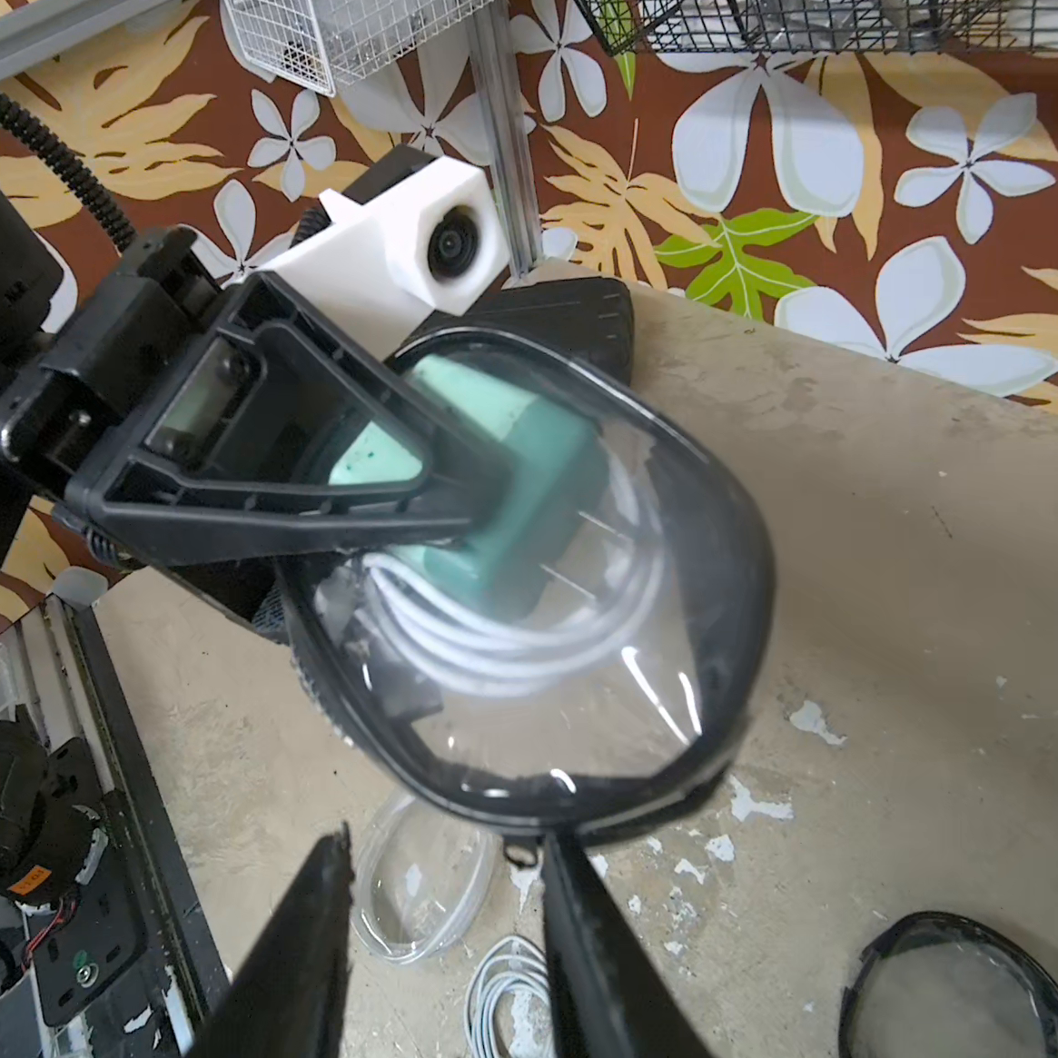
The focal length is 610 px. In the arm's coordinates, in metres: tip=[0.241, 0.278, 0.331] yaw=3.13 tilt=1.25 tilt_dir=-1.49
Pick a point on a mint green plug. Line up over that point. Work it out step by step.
Mint green plug: pixel (524, 469)
Spot straight below the gripper: below the picture
Error right in the picture ~ 0.022 m
Error up in the picture ~ 0.057 m
Picture right, in the arm's axes = (cos(yaw), sin(yaw)) = (cos(3.13), sin(3.13)) = (-1.000, 0.012)
Picture up, in the arm's axes = (-sin(yaw), cos(yaw)) = (-0.012, -1.000)
Move = error right * picture right + error up * picture up = 0.022 * (-1.000, 0.012) + 0.057 * (-0.012, -1.000) = (-0.023, -0.057) m
Goal = tip + move = (0.241, 0.278) + (-0.023, -0.057) = (0.218, 0.221) m
Length of the move = sqrt((-0.023)**2 + (-0.057)**2) = 0.061 m
Already lined up (within 0.02 m)? 0.061 >= 0.02, so no
